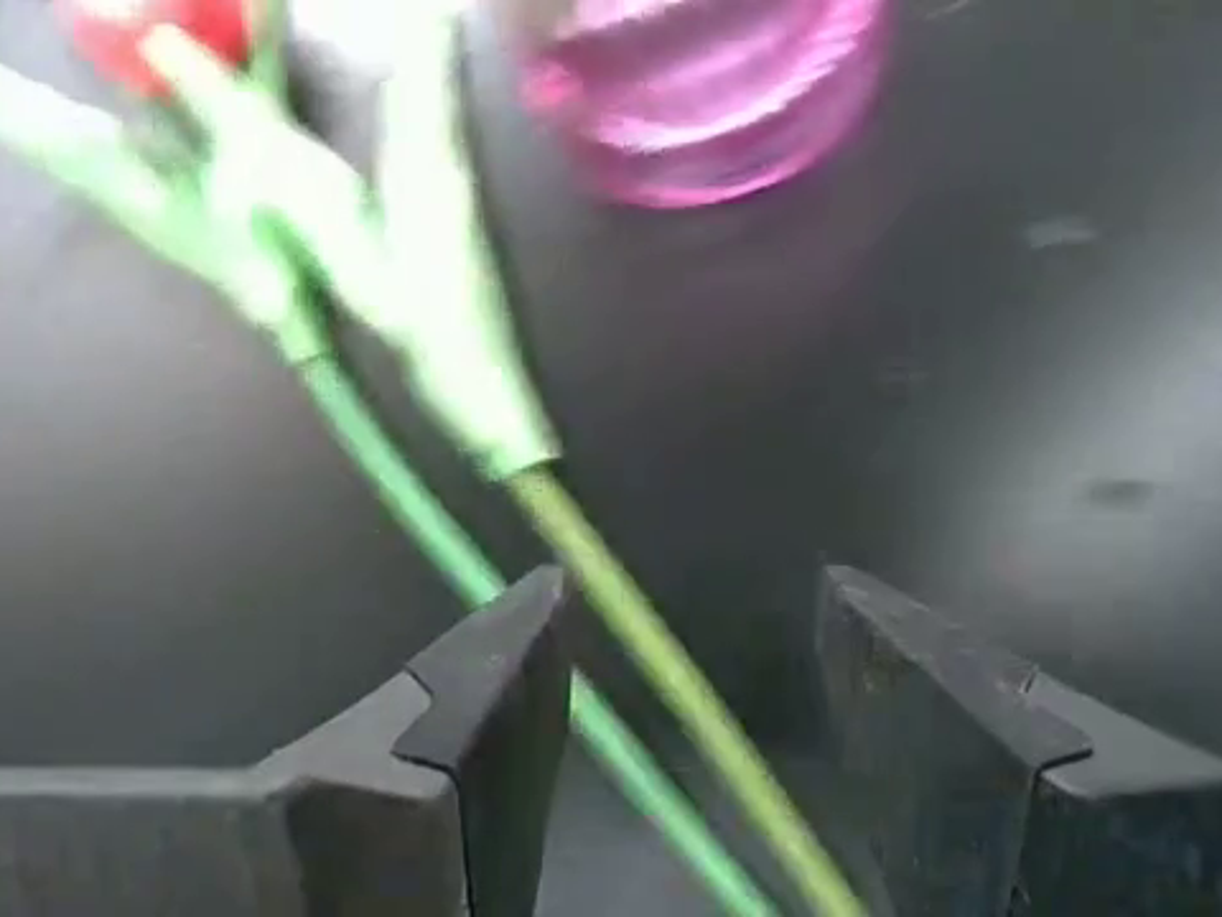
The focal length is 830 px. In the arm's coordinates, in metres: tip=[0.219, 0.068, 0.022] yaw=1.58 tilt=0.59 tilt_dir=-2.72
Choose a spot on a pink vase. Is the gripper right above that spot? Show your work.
Pink vase: pixel (701, 92)
Going straight down, the gripper lands at: (738, 612)
Gap right in the image ≈ 0.001 m
Gap up in the image ≈ 0.079 m
Image right, in the arm's axes = (cos(yaw), sin(yaw)) = (cos(1.58), sin(1.58)) = (-0.009, 1.000)
Image up, in the arm's axes = (-sin(yaw), cos(yaw)) = (-1.000, -0.009)
Move = gap right × image right + gap up × image up = 0.001 × (-0.009, 1.000) + 0.079 × (-1.000, -0.009) = (-0.079, 0.000) m
Goal = tip + move = (0.219, 0.068) + (-0.079, 0.000) = (0.140, 0.068) m
Length of the move = √((-0.079)² + 0.000²) = 0.079 m
Lined up (within 0.02 m)? 0.079 ≥ 0.02, so no
